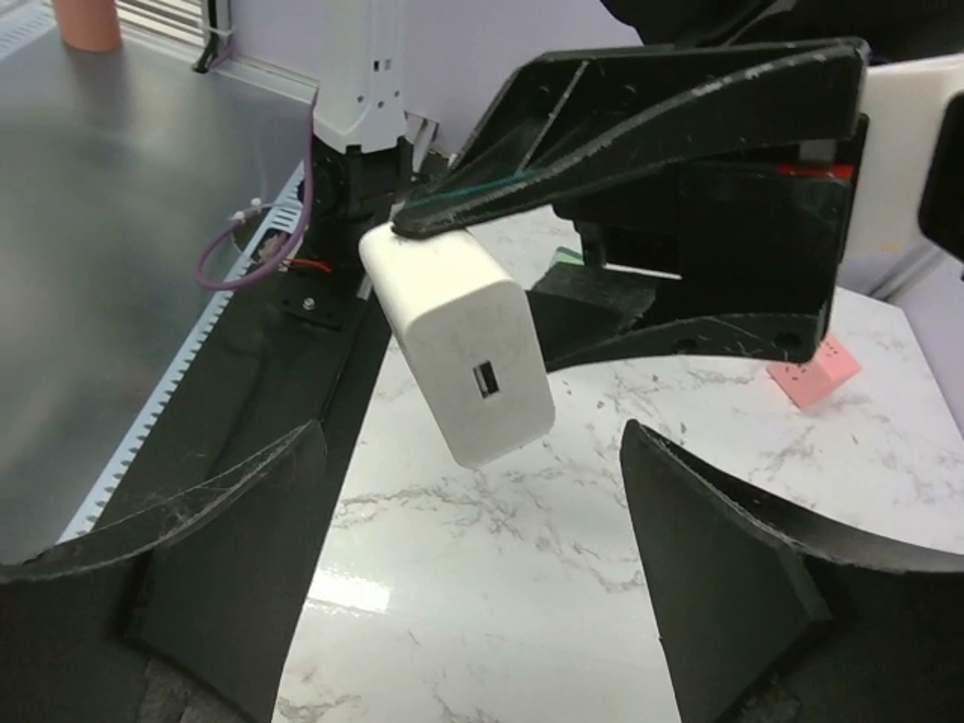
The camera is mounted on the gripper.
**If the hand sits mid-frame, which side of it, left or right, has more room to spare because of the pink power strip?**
left

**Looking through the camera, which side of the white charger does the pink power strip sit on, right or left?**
right

